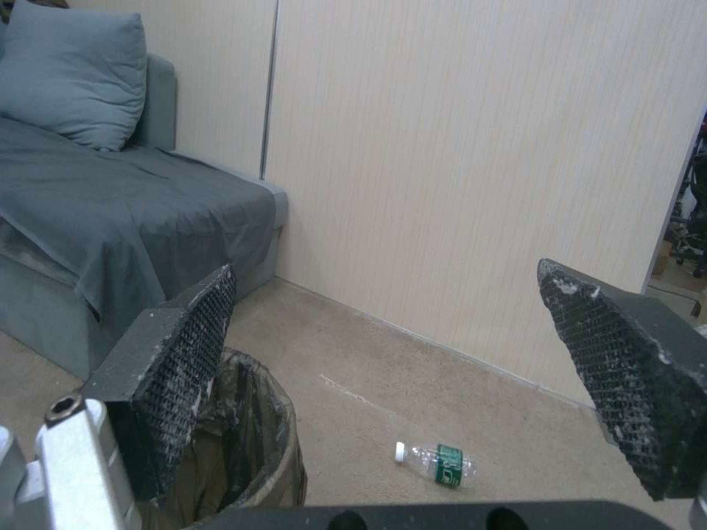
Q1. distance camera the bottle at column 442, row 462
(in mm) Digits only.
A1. 793

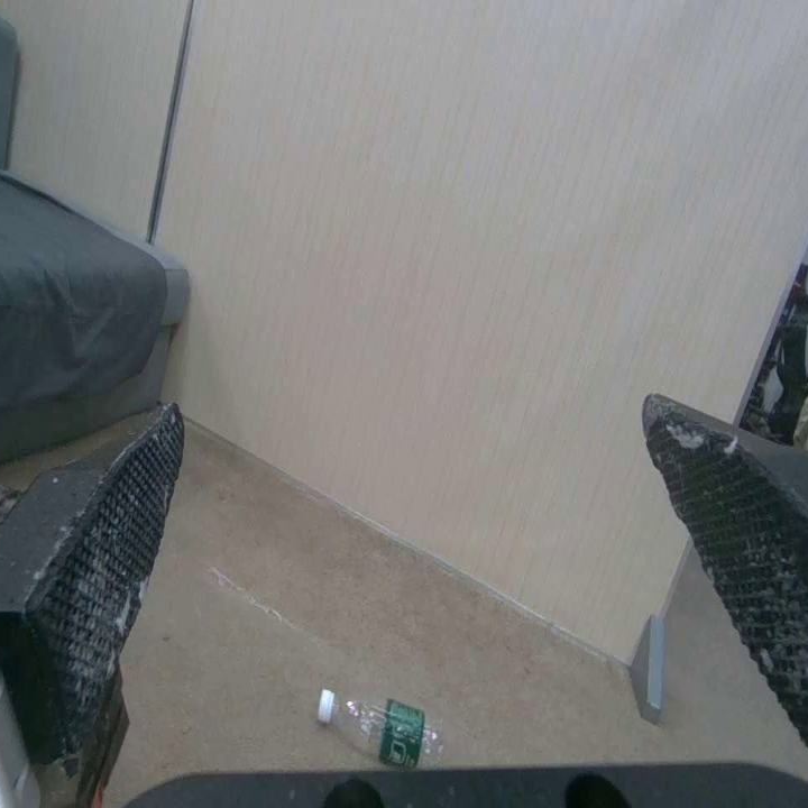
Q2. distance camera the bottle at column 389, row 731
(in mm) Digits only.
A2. 755

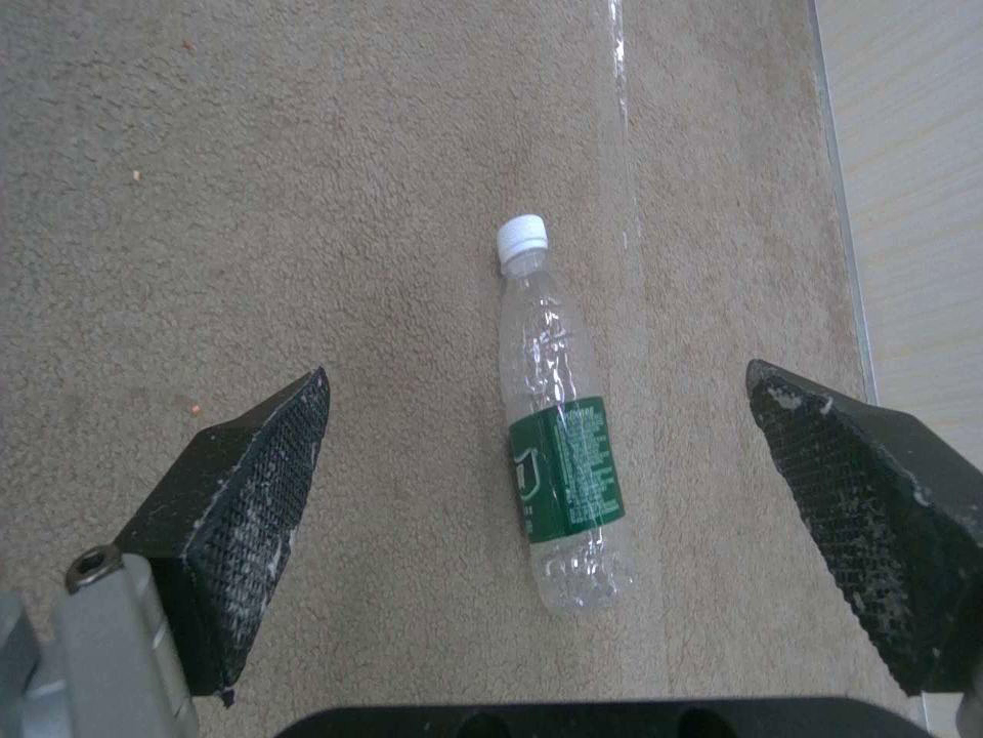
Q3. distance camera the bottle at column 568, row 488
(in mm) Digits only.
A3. 267

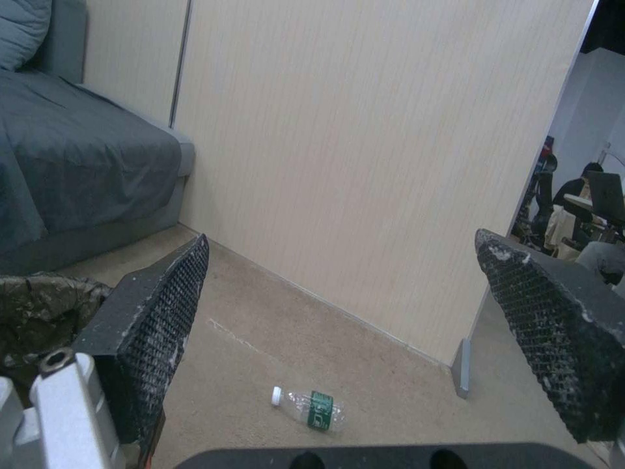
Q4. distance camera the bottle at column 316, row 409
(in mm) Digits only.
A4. 760

